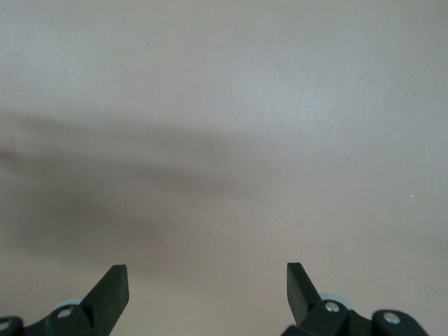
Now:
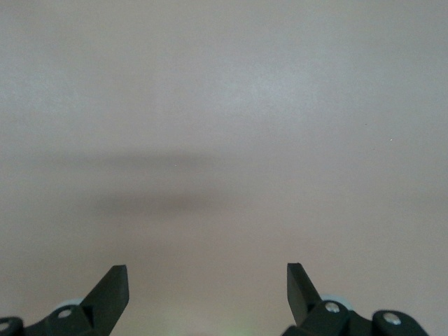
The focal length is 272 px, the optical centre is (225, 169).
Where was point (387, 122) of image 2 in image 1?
[408, 177]
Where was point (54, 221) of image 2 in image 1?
[25, 208]
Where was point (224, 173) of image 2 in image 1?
[214, 195]
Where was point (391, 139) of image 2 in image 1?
[409, 196]
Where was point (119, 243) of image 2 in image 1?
[88, 246]
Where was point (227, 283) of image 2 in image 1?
[196, 311]
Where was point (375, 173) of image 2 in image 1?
[383, 229]
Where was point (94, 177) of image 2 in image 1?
[74, 171]
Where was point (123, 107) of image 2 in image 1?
[118, 102]
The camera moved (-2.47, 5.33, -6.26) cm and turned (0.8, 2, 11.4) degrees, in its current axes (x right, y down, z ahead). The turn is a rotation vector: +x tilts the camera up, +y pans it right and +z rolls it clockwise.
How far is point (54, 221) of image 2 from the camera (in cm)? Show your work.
In image 1: (25, 208)
Lens distortion: small
Without the rotation = (25, 208) rotated by (-0.8, -2, -11.4) degrees = (22, 254)
Shift in y = 254 - 221 = 33 px
Pixels from centre = 254 - 169 = 85 px
Depth = (focal length * move down - pixels from centre * move ahead) / shift = (272 * 5.33 - 85 * (-6.26)) / 33 = (1449.76 - (-532.1)) / 33 = 1981.86 / 33 = 60.1 cm
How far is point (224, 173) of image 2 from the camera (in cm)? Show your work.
In image 1: (214, 195)
Lens distortion: small
Without the rotation = (214, 195) rotated by (-0.8, -2, -11.4) degrees = (210, 201)
Shift in y = 201 - 173 = 28 px
Pixels from centre = 201 - 169 = 32 px
Depth = (focal length * move down - pixels from centre * move ahead) / shift = (272 * 5.33 - 32 * (-6.26)) / 28 = (1449.76 - (-200.32)) / 28 = 1650.08 / 28 = 58.9 cm
